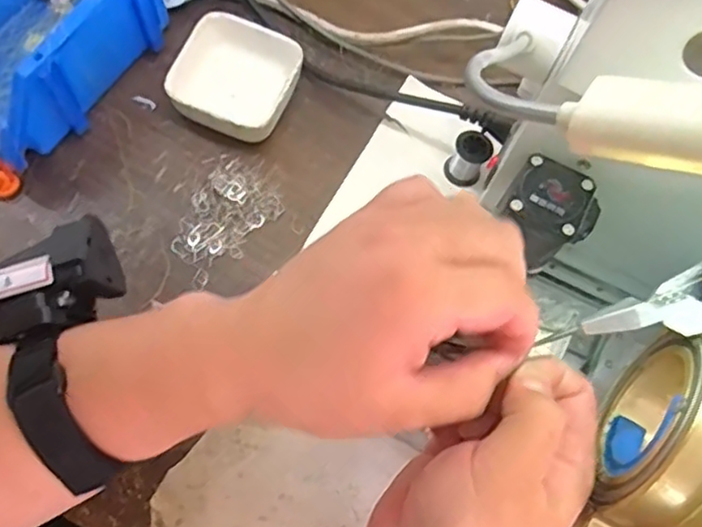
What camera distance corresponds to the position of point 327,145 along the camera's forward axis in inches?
19.59

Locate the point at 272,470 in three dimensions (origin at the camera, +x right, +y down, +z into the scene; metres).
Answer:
(-0.051, 0.135, 0.398)

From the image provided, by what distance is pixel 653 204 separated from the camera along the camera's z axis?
1.368 ft

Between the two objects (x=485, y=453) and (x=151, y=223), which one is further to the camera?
(x=151, y=223)

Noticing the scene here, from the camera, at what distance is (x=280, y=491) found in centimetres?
39.3

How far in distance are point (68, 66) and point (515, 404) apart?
0.365m

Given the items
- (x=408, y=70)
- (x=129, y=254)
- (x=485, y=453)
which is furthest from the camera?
(x=408, y=70)

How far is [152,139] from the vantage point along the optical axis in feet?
1.599

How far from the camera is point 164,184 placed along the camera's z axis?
0.475m

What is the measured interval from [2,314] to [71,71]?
0.707 feet

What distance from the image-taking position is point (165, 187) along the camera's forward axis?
0.474 meters

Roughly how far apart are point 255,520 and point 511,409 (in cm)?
20.4

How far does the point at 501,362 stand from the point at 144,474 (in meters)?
0.250

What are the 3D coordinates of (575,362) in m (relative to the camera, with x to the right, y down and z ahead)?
(0.148, 0.068, 0.423)

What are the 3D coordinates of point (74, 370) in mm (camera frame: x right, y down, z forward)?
(-120, 48, 270)

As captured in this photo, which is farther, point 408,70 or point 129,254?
point 408,70

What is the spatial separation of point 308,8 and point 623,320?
0.385 meters

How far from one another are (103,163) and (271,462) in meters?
0.253

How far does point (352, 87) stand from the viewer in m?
0.494

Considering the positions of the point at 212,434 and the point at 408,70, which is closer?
the point at 212,434

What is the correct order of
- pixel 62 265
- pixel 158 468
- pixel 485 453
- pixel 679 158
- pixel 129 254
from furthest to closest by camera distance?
pixel 129 254
pixel 158 468
pixel 62 265
pixel 485 453
pixel 679 158

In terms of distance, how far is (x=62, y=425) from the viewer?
26.9 centimetres

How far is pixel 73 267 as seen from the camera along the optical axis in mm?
293
